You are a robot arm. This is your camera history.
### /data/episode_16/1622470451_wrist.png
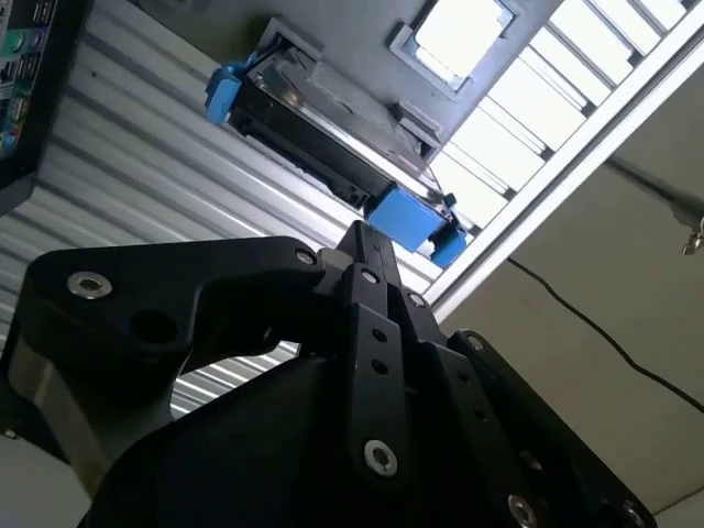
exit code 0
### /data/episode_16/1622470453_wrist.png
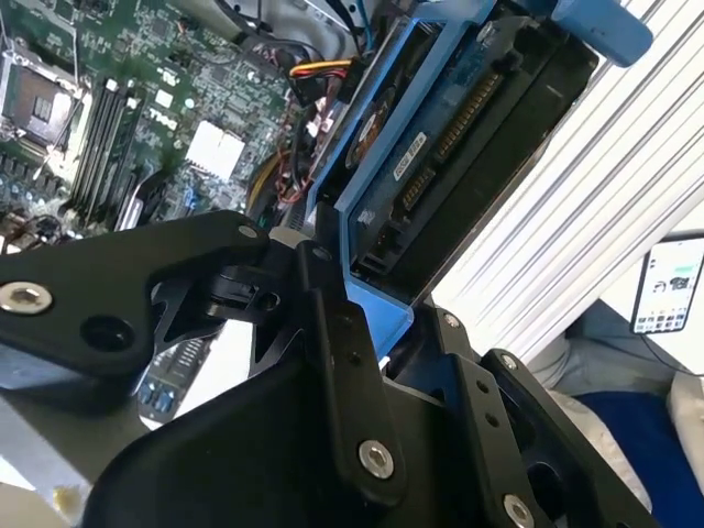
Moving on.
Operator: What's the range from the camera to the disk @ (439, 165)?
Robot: 116 millimeters
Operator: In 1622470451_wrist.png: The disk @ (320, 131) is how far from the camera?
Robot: 158 millimeters
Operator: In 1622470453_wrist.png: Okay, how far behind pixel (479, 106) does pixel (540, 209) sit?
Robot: 345 millimeters
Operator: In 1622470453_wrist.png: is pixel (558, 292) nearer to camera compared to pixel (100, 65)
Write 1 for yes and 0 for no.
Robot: 0
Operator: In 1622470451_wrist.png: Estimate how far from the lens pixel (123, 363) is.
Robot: 64 millimeters
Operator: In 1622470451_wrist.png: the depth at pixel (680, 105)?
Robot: 388 millimeters
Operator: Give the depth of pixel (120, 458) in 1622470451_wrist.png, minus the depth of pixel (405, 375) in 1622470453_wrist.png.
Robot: -64 millimeters
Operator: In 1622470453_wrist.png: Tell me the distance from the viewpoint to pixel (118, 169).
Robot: 422 millimeters
